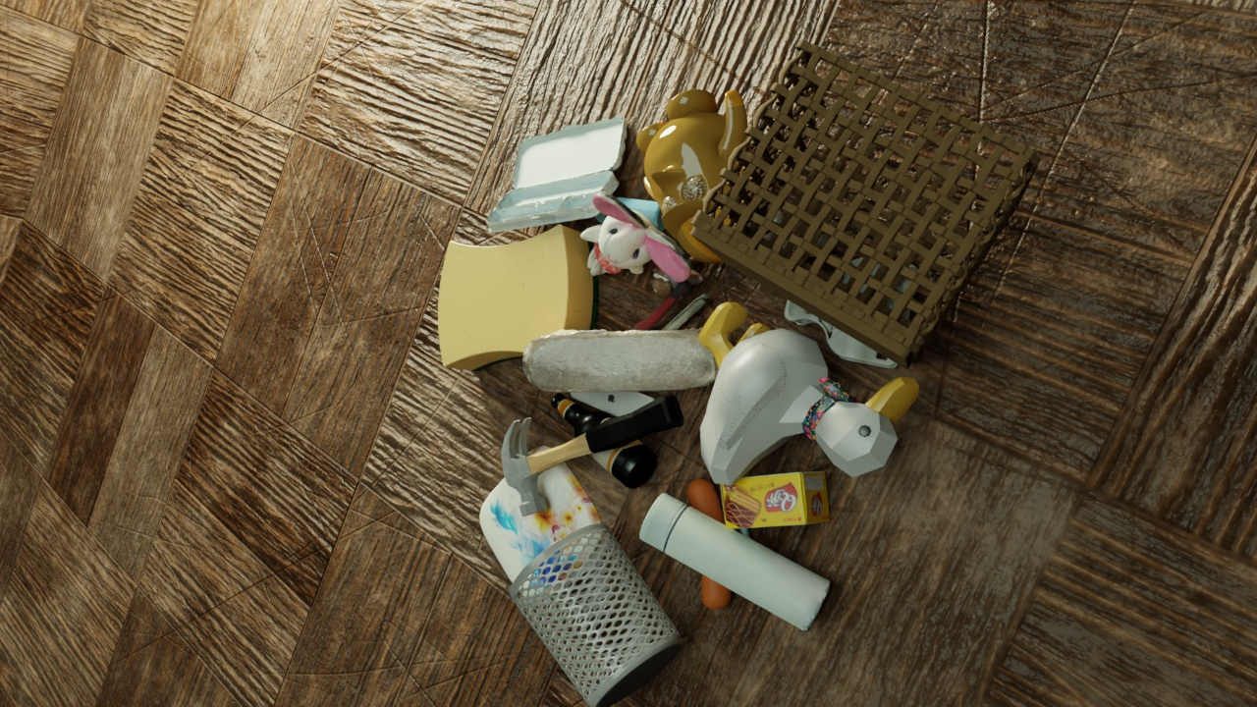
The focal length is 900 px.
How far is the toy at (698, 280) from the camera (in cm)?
121.6
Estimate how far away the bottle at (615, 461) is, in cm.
124.9
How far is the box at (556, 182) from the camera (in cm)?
133.2
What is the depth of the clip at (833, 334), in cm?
107.7
